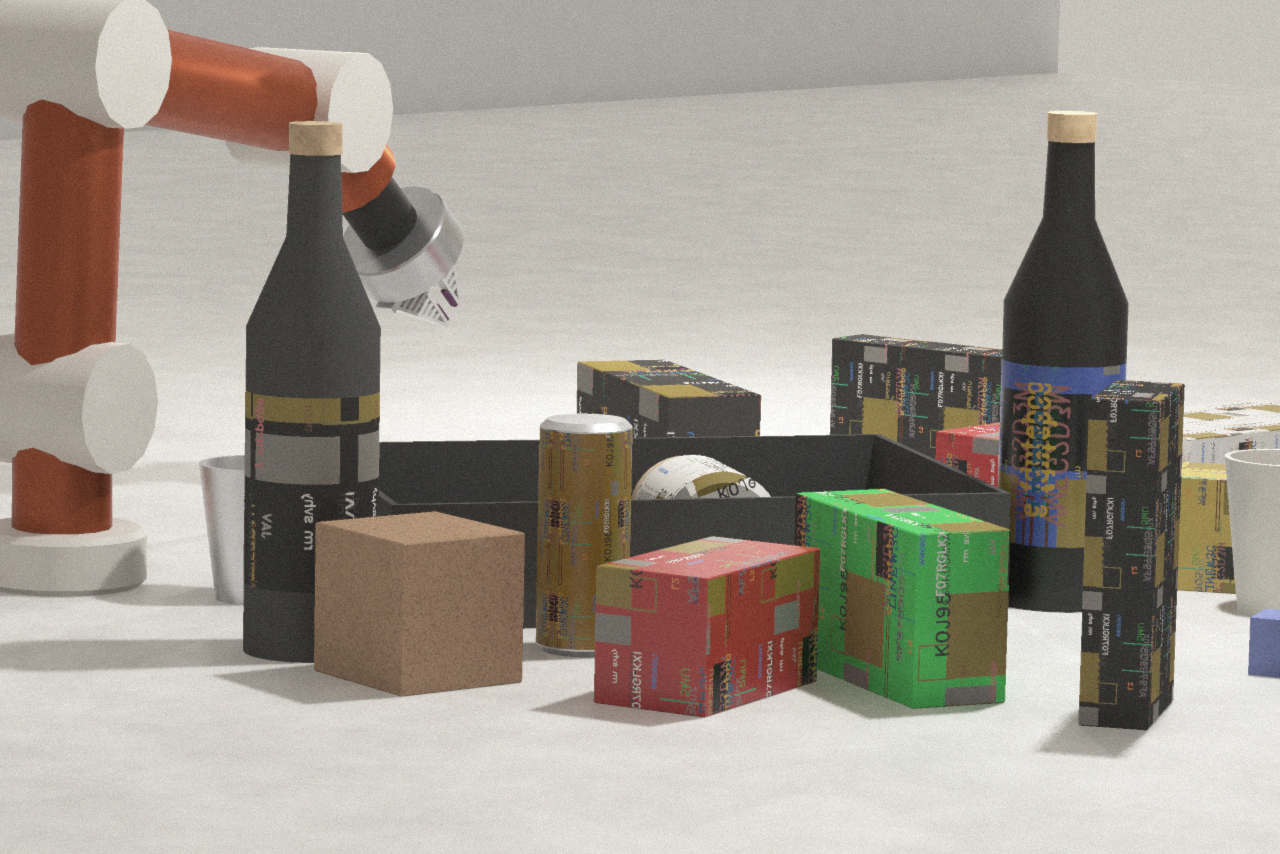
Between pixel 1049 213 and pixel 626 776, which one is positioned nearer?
pixel 626 776

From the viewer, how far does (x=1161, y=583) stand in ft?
8.407

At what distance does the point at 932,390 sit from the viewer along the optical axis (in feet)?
11.466

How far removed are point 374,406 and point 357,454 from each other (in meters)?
0.030

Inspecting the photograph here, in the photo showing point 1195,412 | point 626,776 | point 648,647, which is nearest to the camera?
point 626,776

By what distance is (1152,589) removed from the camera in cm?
253.5

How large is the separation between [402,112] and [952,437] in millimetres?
3867

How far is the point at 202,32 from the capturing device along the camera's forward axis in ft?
21.743

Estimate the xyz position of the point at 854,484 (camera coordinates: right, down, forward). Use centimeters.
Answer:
(14.0, 3.8, 312.1)

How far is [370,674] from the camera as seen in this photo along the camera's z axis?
2617 mm

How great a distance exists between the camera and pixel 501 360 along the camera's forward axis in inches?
160.86

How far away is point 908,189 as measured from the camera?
19.280ft

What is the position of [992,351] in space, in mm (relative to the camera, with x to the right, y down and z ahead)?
(257, -55, 3483)

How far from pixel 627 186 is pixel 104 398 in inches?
117.43

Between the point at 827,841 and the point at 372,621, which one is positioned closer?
the point at 827,841

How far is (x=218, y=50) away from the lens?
301.5 cm

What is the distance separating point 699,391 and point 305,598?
2.226 ft
